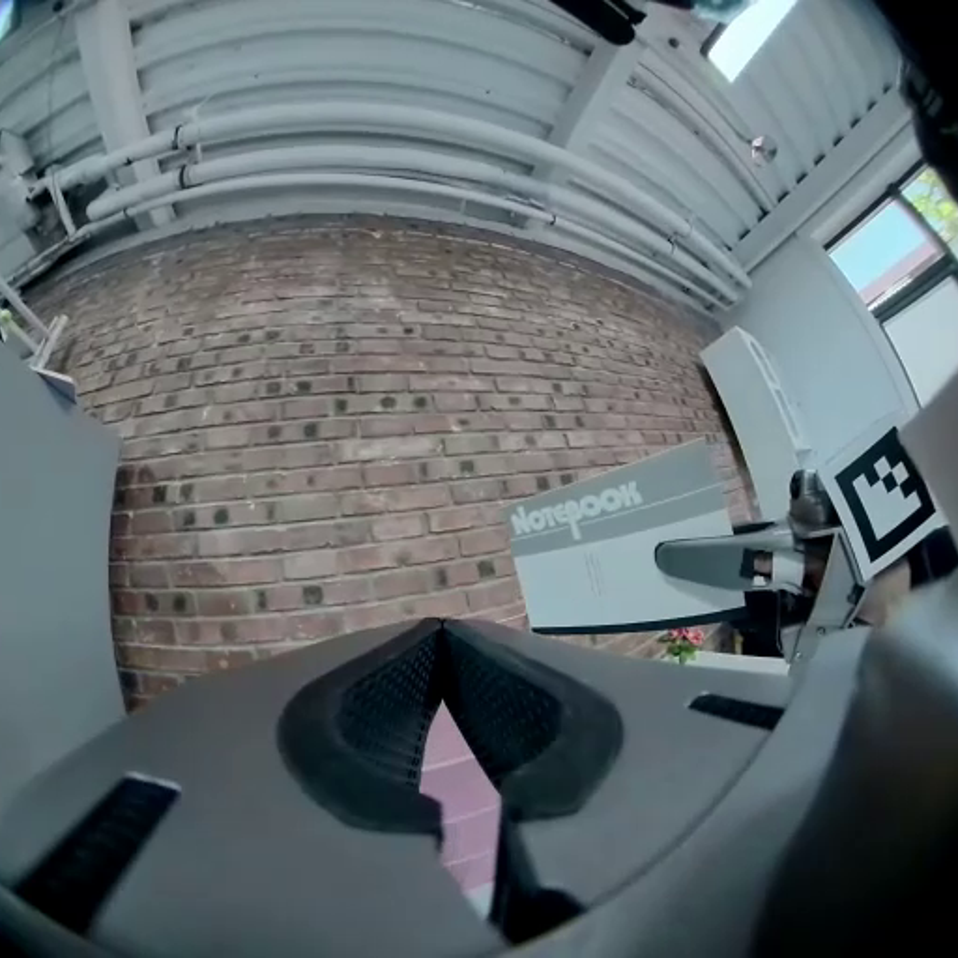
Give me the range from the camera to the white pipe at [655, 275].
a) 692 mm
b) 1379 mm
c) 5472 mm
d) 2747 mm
b

